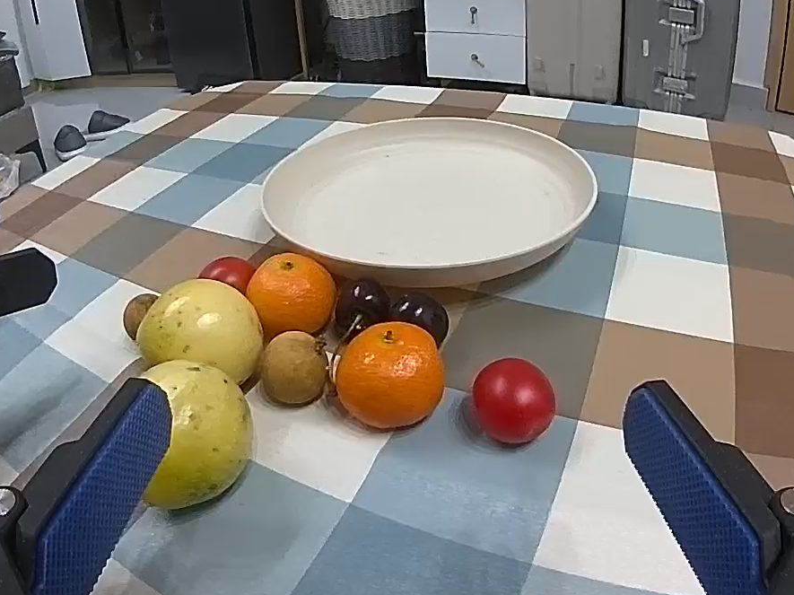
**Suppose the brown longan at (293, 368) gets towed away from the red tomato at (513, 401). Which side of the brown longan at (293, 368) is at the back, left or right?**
right

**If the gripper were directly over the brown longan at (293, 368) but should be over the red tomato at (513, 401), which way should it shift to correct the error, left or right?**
right

